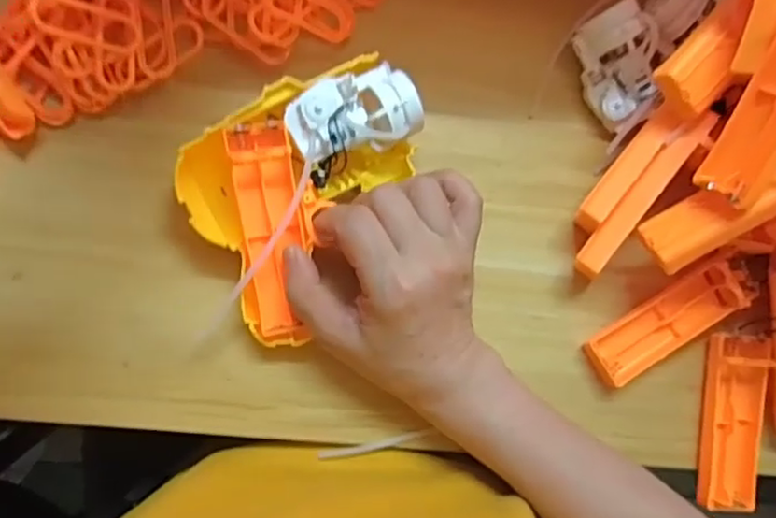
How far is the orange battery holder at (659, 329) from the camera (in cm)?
40.1
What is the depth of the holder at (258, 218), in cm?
35.4
